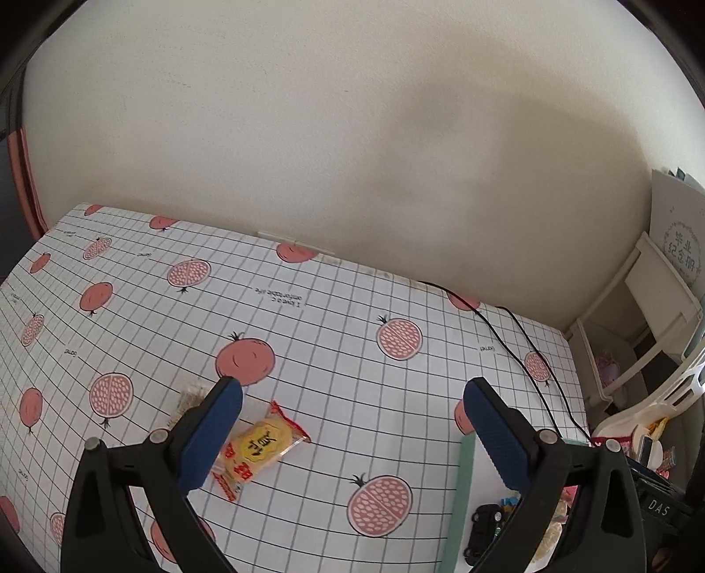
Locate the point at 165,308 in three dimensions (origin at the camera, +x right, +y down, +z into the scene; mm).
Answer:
(-250, 7, 303)

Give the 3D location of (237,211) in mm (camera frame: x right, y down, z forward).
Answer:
(-225, -181, 480)

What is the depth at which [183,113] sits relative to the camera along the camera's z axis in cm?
33.8

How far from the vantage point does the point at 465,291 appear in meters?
0.518

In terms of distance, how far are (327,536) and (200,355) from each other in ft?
0.781

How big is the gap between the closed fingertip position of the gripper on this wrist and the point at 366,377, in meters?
0.184

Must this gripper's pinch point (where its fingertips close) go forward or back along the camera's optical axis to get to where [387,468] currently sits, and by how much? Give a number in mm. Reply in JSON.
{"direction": "forward", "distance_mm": 108}

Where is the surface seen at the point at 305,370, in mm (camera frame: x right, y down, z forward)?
(-52, 75, 296)

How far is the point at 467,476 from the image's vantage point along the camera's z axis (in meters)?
0.218

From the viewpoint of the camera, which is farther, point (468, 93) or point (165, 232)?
point (165, 232)

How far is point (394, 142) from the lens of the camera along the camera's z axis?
13.85 inches

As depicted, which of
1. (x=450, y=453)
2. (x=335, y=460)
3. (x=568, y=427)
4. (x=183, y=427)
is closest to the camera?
(x=183, y=427)

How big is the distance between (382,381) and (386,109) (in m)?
0.371

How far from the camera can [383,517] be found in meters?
0.201

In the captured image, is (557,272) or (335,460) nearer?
(335,460)

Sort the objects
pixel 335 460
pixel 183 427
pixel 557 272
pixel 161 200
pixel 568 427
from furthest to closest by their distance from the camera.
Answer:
1. pixel 161 200
2. pixel 557 272
3. pixel 568 427
4. pixel 335 460
5. pixel 183 427

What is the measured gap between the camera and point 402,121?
0.326m

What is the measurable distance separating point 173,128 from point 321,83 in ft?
1.014

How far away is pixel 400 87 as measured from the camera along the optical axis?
28.7 cm

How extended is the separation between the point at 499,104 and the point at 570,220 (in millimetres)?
244

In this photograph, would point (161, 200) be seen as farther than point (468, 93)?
Yes

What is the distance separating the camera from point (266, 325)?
325 millimetres

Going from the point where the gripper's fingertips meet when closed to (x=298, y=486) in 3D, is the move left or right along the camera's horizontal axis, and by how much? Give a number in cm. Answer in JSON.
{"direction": "left", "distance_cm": 5.0}

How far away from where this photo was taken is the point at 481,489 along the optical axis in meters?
0.225

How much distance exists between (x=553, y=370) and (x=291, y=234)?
1.802 ft

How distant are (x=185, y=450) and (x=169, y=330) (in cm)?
28.9

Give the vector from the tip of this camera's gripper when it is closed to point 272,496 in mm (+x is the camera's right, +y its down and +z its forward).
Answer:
(-73, 144, 68)
